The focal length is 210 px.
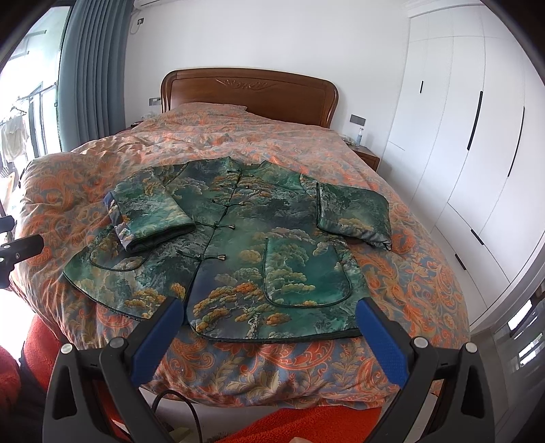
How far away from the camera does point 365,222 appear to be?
438 millimetres

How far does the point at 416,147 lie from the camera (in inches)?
57.60

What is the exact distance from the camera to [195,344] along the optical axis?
245 millimetres

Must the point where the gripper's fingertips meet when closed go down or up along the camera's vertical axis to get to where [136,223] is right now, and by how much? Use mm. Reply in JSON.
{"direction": "up", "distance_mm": 57}

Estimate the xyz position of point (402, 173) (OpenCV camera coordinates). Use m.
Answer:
(1.329, -0.595, 1.697)

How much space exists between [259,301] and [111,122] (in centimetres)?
256.0

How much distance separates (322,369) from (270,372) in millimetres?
69

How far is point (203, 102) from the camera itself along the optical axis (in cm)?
157.9

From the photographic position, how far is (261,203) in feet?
1.610

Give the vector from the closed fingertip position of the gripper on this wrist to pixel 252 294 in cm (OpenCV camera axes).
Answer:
(-2.4, 5.0, 16.2)

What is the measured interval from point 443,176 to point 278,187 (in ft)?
4.796

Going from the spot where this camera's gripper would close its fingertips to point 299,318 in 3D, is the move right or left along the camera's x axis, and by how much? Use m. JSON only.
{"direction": "right", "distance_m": 0.041}

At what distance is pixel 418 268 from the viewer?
39.4 centimetres

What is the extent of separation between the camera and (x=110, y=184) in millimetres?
529

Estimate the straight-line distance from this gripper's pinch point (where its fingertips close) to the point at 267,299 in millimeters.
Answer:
165

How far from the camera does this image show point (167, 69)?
150.3 cm

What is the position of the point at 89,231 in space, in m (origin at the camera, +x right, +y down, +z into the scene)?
(-0.425, -0.005, 0.360)

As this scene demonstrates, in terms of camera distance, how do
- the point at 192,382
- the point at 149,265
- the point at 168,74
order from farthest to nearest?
the point at 168,74 > the point at 149,265 > the point at 192,382

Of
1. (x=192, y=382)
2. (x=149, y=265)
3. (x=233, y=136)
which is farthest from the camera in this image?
(x=233, y=136)

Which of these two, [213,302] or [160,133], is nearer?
[213,302]

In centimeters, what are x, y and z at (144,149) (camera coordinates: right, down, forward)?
(-60.4, -41.4, 83.2)

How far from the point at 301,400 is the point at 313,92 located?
2184 millimetres

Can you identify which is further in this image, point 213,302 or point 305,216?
point 305,216

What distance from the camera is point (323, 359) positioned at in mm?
238

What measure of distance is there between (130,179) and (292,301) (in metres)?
0.498

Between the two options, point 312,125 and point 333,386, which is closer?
point 333,386

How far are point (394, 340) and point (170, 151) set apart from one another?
36.98 inches
